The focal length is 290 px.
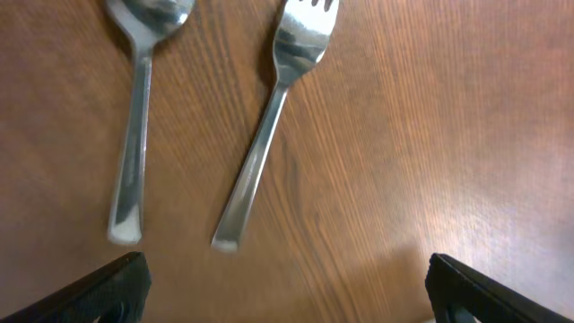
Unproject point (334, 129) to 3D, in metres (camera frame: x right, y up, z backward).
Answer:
(0.031, 0.019, -0.180)

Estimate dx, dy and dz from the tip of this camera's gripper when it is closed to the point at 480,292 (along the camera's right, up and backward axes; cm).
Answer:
(4.7, 0.3, 2.6)

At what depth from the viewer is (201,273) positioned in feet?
0.682

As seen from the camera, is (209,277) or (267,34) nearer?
(267,34)

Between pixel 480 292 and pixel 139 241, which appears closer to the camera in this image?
pixel 480 292

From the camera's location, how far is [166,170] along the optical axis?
6.91 inches

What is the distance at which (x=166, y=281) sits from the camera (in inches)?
8.12

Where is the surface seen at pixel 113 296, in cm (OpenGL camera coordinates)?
(-4.6, -3.6, -7.7)

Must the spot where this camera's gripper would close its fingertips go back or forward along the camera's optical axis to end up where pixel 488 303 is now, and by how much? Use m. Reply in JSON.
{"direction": "back", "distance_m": 0.028}

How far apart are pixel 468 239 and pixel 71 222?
11.26 inches

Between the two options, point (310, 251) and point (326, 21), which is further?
point (310, 251)

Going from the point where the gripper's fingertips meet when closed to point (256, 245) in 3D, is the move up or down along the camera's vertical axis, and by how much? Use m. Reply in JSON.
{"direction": "down", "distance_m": 0.025}

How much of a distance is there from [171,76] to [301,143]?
0.273ft

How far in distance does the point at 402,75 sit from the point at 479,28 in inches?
2.04

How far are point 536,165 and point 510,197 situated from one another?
0.029m

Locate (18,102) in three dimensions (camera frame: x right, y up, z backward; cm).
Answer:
(-13.9, 3.0, -15.1)

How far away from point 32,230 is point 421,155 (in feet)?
0.830

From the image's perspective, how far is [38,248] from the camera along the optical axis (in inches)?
7.22

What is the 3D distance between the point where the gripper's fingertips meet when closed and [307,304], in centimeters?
16.2

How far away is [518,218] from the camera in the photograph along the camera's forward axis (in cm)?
23.0

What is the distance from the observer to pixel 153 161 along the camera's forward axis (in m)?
0.173

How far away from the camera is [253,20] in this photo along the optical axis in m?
0.151

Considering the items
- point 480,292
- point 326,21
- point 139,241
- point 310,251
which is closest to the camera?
point 480,292

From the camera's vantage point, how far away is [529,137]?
7.97 inches

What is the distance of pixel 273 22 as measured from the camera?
153mm

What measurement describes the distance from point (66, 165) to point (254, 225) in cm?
11.7

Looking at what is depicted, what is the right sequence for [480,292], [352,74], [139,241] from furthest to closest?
1. [139,241]
2. [352,74]
3. [480,292]
